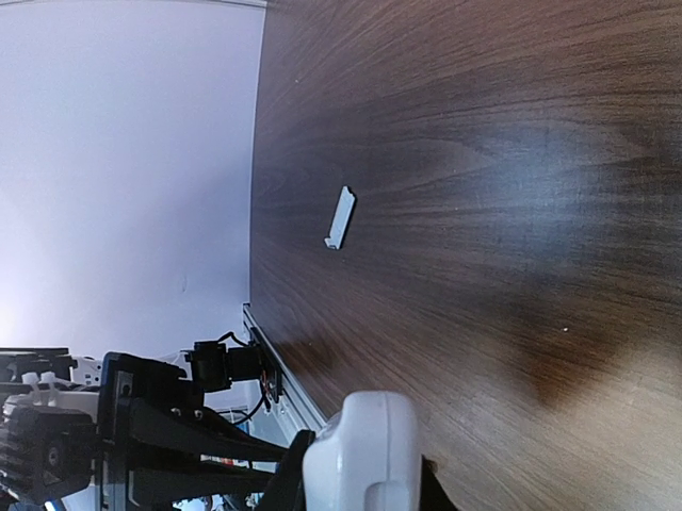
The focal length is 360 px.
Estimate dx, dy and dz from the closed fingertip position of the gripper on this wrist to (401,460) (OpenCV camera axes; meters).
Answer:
(0.008, -0.020, -0.038)

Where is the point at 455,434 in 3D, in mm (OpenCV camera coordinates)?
(68, 113, 198)

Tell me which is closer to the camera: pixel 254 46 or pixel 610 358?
pixel 610 358

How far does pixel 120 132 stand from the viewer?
631mm

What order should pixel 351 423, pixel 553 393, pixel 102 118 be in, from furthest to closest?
pixel 102 118, pixel 553 393, pixel 351 423

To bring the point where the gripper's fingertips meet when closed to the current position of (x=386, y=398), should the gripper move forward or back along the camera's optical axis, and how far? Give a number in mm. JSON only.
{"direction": "back", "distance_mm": 32}

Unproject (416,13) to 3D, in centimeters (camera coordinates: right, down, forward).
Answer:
(5.1, -17.4, 21.9)

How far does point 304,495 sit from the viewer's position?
6.6 cm

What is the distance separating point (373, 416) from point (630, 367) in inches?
4.73

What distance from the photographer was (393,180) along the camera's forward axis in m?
0.258

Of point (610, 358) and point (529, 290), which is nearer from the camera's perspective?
point (610, 358)

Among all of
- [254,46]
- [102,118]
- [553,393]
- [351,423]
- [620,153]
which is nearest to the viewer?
[351,423]

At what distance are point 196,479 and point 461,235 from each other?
0.188m

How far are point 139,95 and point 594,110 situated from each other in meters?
0.800

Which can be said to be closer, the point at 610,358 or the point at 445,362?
the point at 610,358

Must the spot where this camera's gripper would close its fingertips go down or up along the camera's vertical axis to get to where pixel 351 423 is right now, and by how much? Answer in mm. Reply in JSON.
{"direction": "up", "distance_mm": 27}

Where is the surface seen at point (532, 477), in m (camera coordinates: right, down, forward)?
(0.095, 0.114, 0.143)

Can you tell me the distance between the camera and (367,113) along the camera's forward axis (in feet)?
0.947

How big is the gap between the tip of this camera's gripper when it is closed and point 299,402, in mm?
410

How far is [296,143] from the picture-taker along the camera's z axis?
0.455 meters

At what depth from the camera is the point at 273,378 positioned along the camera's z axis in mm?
550

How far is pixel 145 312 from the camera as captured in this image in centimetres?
70.6

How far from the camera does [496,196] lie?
0.568 ft

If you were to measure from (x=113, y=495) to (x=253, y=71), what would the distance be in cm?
81.4

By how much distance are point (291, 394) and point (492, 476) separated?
1.251 feet

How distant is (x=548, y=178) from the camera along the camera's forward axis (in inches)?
5.66

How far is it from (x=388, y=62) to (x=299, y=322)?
32.2 cm
